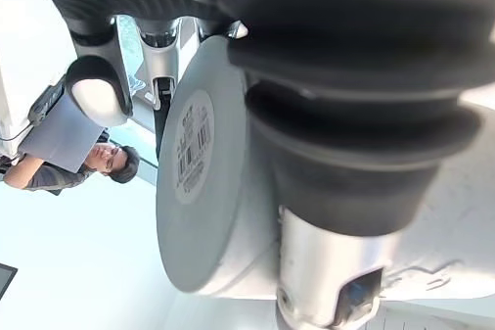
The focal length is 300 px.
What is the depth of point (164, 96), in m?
0.170
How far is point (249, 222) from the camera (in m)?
0.083
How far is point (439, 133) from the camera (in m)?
0.053
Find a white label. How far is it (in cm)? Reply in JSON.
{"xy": [197, 121], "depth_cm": 11.6}
